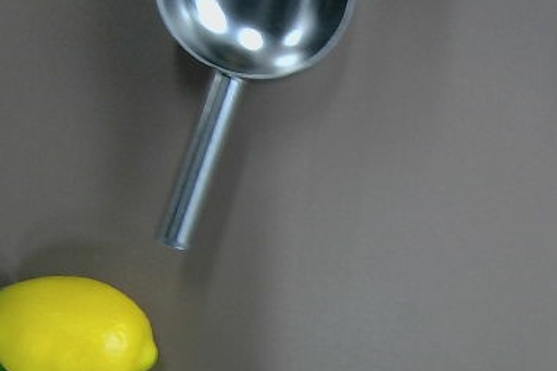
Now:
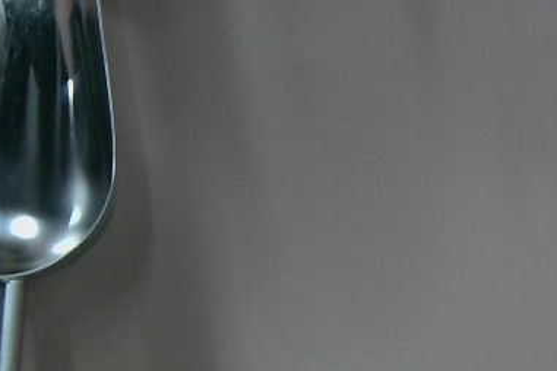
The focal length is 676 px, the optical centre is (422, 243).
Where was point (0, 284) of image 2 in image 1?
[228, 79]
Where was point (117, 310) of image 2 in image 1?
[294, 133]
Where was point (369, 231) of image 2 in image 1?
[520, 130]
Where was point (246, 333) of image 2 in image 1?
[393, 185]
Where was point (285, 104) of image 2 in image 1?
[487, 0]
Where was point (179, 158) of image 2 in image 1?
[383, 19]
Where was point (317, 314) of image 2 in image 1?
[456, 187]
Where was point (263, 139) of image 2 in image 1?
[459, 25]
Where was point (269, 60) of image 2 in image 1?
out of view
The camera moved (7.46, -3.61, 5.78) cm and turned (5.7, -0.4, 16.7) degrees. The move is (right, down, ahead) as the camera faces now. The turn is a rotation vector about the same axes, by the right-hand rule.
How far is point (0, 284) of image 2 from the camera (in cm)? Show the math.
Same point in image 1: (228, 79)
Lens distortion: small
With the camera's turn undone = (228, 79) rotated by (-5.7, 0.4, -16.7) degrees = (207, 209)
Disparity in x = 207 - 0 = 207 px
Pixels from centre = 207 - 422 = -215 px
Depth = (focal length * move right - pixels from centre * move ahead) / disparity = (676 * 7.46 - (-215) * 5.78) / 207 = (5042.96 - (-1242.7)) / 207 = 6285.66 / 207 = 30.4 cm
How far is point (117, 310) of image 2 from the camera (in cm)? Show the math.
Same point in image 1: (294, 133)
Lens distortion: small
With the camera's turn undone = (294, 133) rotated by (-5.7, 0.4, -16.7) degrees = (284, 240)
Disparity in x = 284 - 117 = 167 px
Pixels from centre = 284 - 422 = -138 px
Depth = (focal length * move right - pixels from centre * move ahead) / disparity = (676 * 7.46 - (-138) * 5.78) / 167 = (5042.96 - (-797.64)) / 167 = 5840.6 / 167 = 35.0 cm
